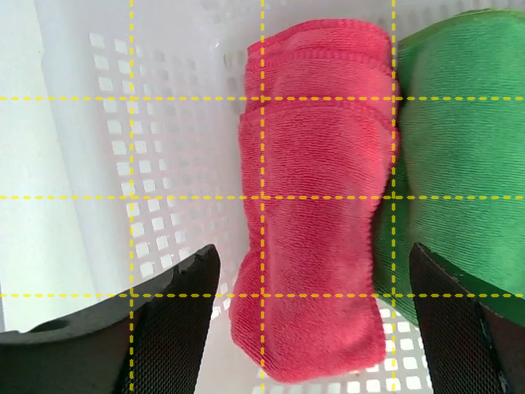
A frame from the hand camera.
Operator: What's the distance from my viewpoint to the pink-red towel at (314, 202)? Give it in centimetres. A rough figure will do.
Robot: approx. 20 centimeters
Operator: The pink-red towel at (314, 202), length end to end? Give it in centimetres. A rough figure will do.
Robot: approx. 18 centimeters
